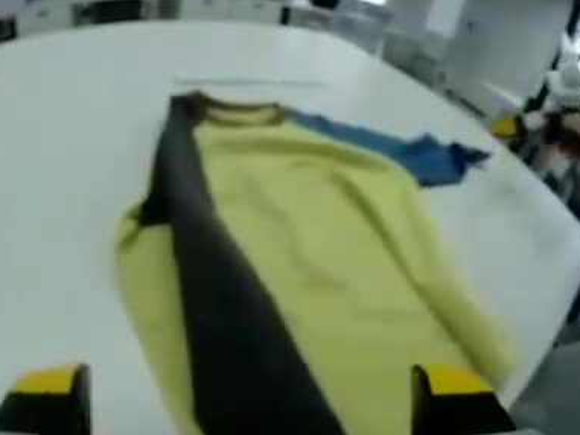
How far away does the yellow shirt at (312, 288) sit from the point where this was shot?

around 23.3 centimeters

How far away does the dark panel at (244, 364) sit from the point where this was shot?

around 15.6 centimeters

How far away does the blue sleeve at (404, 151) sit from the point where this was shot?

around 44.3 centimeters

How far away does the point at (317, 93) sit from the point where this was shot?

around 55.1 centimeters

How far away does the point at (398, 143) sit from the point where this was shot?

around 46.1 centimeters

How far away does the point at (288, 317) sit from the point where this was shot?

around 20.9 centimeters

